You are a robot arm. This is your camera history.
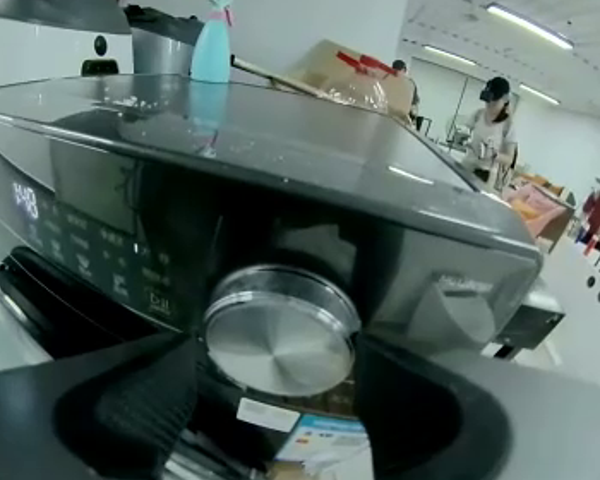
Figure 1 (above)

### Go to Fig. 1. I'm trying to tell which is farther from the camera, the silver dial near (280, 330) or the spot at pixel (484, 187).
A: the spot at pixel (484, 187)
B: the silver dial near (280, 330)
A

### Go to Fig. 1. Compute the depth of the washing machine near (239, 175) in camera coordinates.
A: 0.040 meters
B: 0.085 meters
B

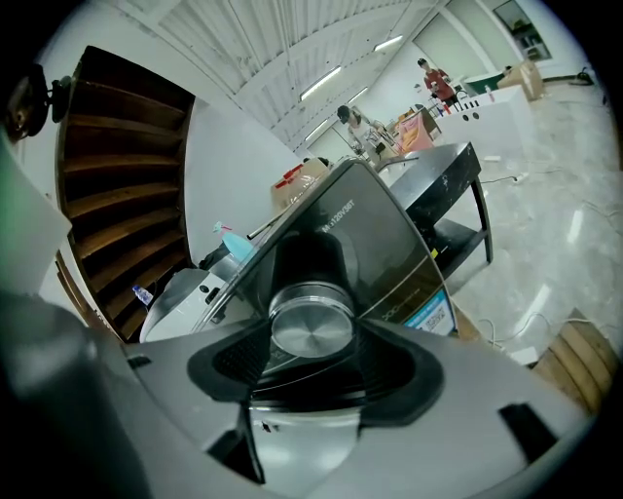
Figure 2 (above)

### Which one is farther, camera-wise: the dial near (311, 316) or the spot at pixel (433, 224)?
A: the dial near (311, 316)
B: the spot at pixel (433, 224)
B

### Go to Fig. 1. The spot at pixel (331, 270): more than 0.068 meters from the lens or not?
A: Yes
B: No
A

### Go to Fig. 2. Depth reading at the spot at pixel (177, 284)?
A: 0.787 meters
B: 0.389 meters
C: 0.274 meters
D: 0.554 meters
D

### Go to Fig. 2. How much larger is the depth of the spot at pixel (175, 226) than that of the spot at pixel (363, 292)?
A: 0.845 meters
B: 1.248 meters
B

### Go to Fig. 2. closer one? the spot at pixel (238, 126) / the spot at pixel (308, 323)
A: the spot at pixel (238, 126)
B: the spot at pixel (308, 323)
B

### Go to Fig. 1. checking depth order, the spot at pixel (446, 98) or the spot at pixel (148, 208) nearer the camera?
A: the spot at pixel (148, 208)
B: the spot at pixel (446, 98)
A

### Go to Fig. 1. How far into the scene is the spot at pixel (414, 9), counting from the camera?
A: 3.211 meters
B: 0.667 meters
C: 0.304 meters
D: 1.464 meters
A

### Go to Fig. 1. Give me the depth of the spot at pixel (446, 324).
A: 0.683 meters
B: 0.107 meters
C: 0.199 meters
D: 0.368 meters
B

